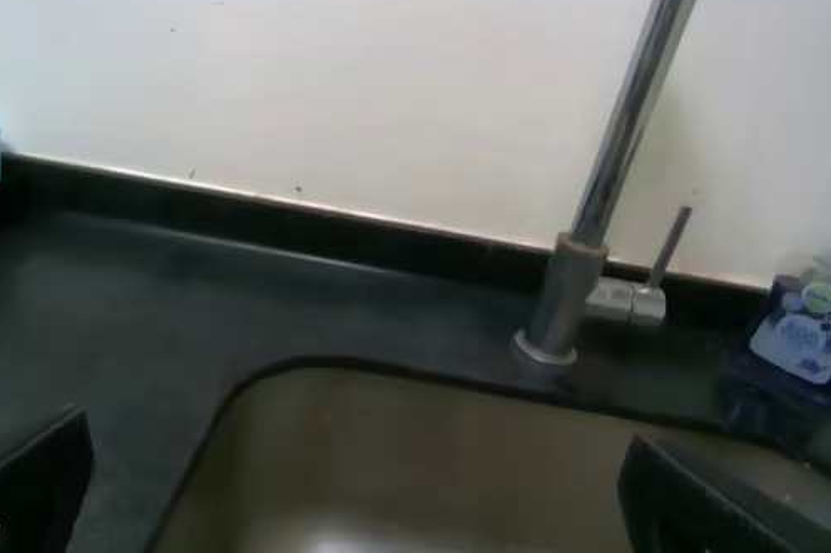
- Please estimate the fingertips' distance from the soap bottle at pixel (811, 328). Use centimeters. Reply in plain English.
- Straight-line range from the fingertips to the soap bottle at pixel (811, 328): 44.3 centimeters.
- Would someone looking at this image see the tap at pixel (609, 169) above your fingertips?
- Yes.
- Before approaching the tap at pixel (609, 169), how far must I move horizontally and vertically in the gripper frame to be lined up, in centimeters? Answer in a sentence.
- To center the tap at pixel (609, 169) on the tool axis, the gripper moves 16.1 centimeters right and 4.2 centimeters down.
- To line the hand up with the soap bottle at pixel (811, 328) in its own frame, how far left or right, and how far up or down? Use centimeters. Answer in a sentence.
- The in-plane displacement from the gripper axis to the soap bottle at pixel (811, 328) amounts to 32.5 centimeters right and 15.5 centimeters down.
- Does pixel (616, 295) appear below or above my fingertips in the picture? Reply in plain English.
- Pixel (616, 295) appears above the fingertips in the picture.
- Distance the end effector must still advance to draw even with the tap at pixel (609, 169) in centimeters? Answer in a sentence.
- Only counting the approach direction, the tap at pixel (609, 169) is forward of the fingertip plane by 27.6 centimeters.
